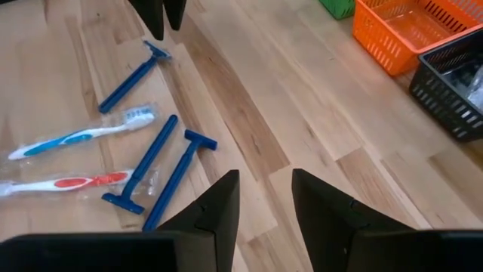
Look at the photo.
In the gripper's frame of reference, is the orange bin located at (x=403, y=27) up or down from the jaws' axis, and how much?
up by 8.0 cm
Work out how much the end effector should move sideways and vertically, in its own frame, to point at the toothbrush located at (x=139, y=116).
left by 13.6 cm, down by 2.4 cm
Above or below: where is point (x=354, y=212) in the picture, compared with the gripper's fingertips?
below
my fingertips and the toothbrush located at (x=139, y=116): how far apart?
22.6 cm
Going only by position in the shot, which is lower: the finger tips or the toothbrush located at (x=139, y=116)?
the finger tips
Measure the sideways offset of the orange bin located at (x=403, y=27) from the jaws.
right by 22.0 cm
